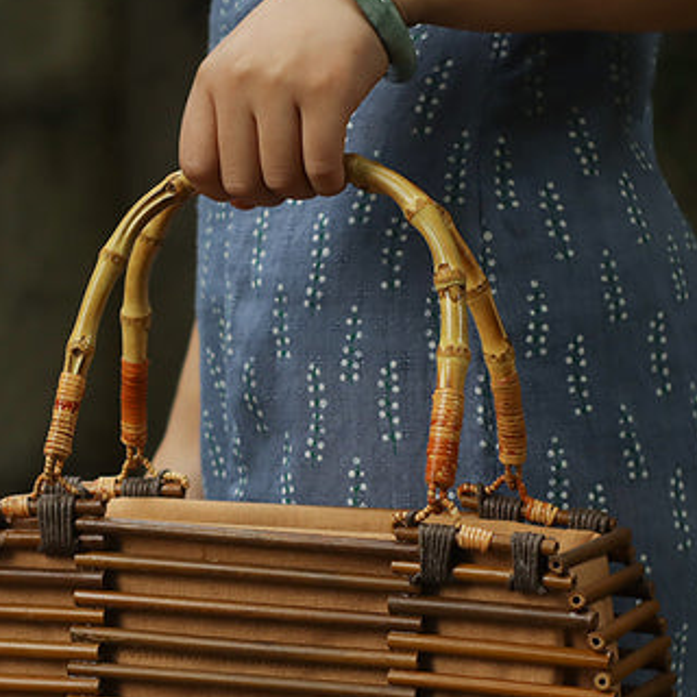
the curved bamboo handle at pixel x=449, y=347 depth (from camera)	1029mm
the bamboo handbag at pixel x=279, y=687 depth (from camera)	1028mm
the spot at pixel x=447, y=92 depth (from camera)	1121mm
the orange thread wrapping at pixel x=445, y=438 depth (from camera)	1026mm
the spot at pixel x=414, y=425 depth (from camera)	1117mm
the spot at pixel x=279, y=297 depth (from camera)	1142mm
